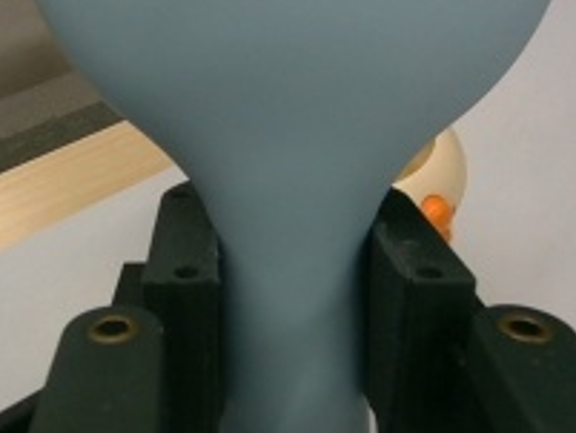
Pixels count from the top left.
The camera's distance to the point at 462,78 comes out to 8.2 cm.
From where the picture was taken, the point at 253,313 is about 9.0 cm away.
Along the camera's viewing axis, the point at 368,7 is 7.2 cm out.
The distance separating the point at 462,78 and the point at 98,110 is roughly 172.3 cm.
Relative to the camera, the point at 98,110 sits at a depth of 169.0 cm.
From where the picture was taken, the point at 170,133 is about 8.4 cm away.
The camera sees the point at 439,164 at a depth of 23.5 cm.
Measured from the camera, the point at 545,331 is 7.4 cm away.
